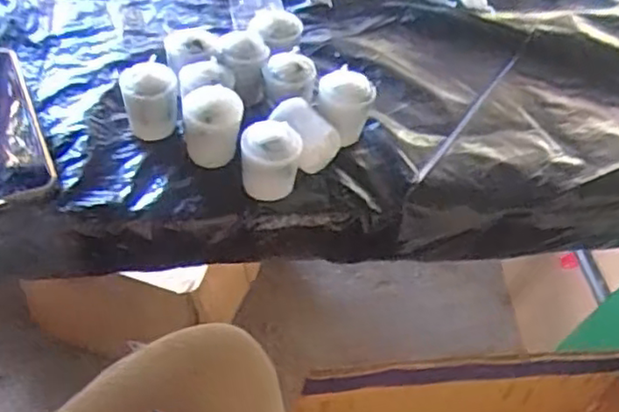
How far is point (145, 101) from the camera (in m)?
0.448
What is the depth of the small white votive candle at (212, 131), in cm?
45.5
